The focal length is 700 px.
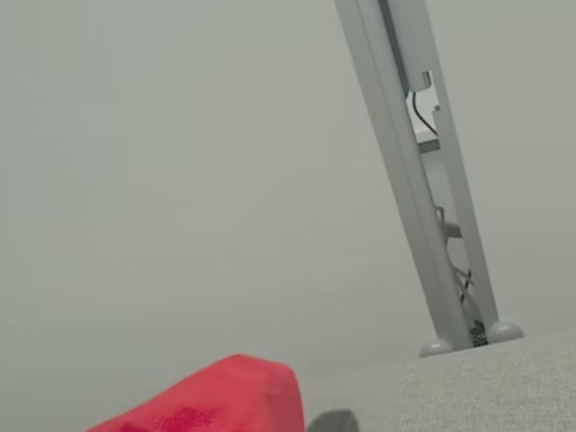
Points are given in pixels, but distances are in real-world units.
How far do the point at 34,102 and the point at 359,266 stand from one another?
12.60 inches

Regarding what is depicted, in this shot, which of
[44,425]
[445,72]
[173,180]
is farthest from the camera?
[44,425]

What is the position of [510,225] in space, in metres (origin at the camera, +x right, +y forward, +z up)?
(0.213, 0.667, -0.004)

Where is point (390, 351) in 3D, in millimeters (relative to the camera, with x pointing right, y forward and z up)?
(102, 719, -137)

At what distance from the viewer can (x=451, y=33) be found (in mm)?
637

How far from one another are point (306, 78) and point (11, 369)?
1.475 feet

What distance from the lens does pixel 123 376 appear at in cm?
79.8

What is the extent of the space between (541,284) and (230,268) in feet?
1.03

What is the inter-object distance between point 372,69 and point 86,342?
41.1cm

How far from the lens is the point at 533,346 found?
0.39 meters

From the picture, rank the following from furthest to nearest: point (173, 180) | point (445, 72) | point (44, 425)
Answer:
1. point (44, 425)
2. point (173, 180)
3. point (445, 72)

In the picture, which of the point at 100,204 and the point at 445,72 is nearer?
the point at 445,72

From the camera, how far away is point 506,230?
66.9cm

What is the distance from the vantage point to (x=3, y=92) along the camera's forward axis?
2.424 feet

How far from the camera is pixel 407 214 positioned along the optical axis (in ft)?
2.24

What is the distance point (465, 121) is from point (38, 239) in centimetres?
43.0

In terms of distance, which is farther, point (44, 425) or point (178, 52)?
point (44, 425)

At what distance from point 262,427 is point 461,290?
50.1 centimetres

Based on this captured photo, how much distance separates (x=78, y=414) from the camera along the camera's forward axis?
2.691ft

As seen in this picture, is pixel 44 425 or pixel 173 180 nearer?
pixel 173 180

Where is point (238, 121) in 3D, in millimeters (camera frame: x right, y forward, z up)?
(-39, 694, 82)

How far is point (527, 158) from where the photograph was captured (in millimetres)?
645

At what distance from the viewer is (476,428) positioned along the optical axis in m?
0.31
